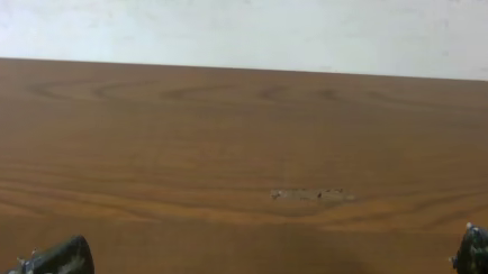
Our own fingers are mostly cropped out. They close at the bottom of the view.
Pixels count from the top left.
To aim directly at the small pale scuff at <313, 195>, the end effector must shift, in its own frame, down.
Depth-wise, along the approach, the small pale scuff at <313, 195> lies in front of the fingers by 23.4 centimeters.
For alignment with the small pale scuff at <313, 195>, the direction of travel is right.
